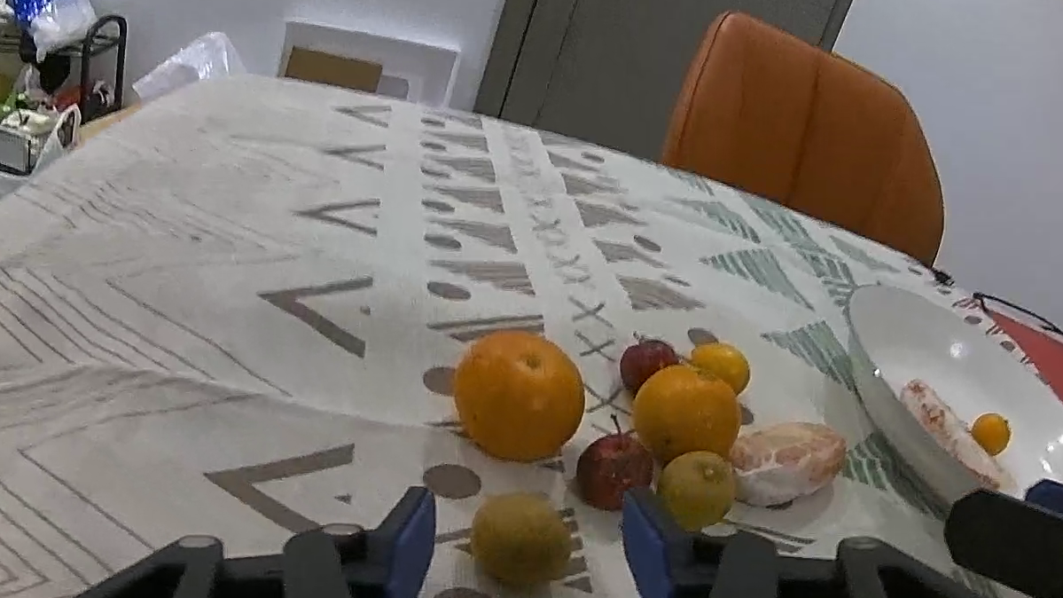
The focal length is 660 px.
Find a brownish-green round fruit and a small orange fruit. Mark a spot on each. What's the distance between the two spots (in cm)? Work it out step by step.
Brownish-green round fruit: at (517, 531), depth ≈ 17.0 cm
Small orange fruit: at (517, 387), depth ≈ 20.0 cm
Difference across the image ≈ 3.6 cm
Depth difference = 20.0 - 17.0 = 3.0 cm
Straight-line distance = √(difference across the image² + depth difference²) = √(3.6² + 3.0²) = 4.7 cm
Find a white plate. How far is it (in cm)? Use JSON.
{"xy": [901, 334], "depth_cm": 35.3}
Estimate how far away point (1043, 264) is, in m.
0.896
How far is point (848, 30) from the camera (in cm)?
152.3
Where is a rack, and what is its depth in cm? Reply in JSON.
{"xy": [103, 38], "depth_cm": 131.9}
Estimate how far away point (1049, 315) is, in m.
0.878
